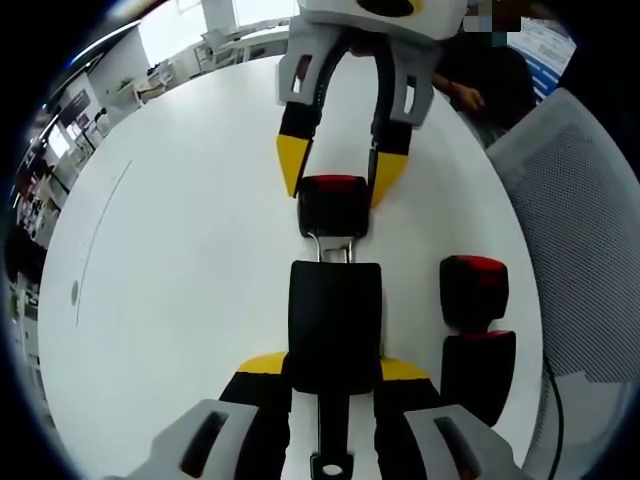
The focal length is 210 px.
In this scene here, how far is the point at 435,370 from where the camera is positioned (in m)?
0.121

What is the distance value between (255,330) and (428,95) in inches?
7.76

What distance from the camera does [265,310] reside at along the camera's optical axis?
13.7 cm

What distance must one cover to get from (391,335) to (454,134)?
0.268m

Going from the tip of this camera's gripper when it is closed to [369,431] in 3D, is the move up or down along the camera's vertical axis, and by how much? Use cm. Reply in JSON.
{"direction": "down", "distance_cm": 6.2}

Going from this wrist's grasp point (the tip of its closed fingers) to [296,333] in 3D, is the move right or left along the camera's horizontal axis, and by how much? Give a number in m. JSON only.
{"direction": "left", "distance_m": 0.020}

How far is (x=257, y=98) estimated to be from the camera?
0.814ft

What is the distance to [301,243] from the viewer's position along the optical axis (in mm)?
156

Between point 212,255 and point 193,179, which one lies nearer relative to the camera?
point 212,255

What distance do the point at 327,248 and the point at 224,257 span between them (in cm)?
8.1

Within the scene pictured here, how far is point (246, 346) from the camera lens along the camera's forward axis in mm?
128

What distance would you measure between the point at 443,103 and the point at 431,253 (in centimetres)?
30.5

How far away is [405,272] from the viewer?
0.485ft

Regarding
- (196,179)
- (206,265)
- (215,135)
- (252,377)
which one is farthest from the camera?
(215,135)

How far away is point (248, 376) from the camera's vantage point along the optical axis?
76 millimetres

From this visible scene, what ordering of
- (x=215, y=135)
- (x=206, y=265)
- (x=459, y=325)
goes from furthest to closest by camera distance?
(x=215, y=135), (x=206, y=265), (x=459, y=325)

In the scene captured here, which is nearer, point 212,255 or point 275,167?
point 212,255

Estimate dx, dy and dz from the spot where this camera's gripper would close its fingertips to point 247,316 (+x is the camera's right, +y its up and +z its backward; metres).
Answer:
(-0.060, 0.016, -0.020)

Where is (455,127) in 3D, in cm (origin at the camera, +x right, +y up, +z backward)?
(18.3, 18.5, -22.6)

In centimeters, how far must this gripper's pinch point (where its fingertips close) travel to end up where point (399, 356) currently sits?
4.6

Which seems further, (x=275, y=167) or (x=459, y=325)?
(x=275, y=167)

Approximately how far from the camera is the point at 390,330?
0.133 metres

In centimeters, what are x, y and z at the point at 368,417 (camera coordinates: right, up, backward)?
(2.6, -10.9, -11.0)

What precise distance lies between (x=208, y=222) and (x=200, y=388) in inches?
5.43

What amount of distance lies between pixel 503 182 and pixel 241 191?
307mm

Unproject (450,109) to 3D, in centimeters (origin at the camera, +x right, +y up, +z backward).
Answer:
(20.4, 24.5, -25.0)

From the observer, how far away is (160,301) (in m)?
0.136
